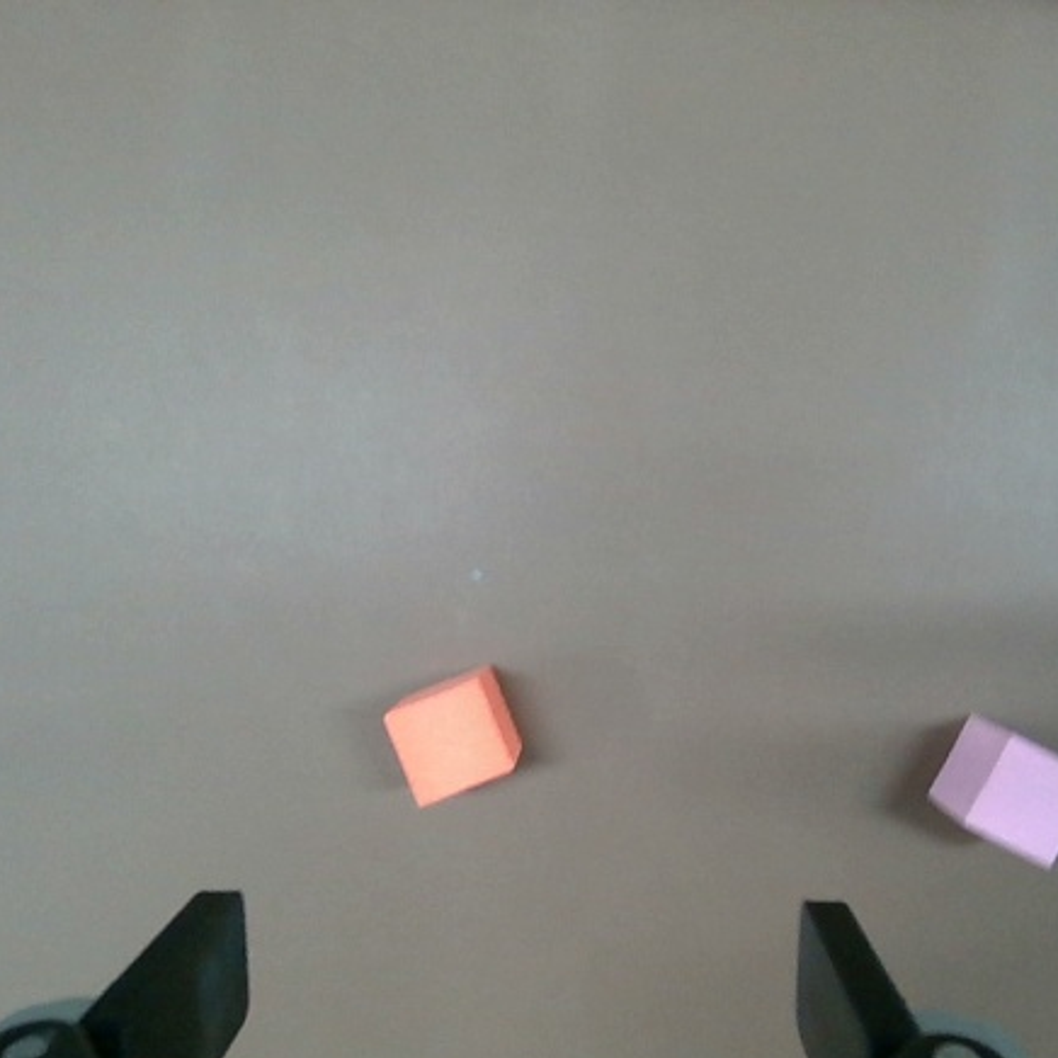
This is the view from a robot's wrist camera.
[request] If the small matte pink cube at (1003, 787) and the orange cube at (454, 734) traded places, would the orange cube at (454, 734) end up to the right or left of the small matte pink cube at (1003, 787)?
(A) left
(B) right
[reply] B
[request] Counting sideways only, which of the small matte pink cube at (1003, 787) or the orange cube at (454, 734) sits farther from the right side of the frame?
(A) the small matte pink cube
(B) the orange cube
[reply] B
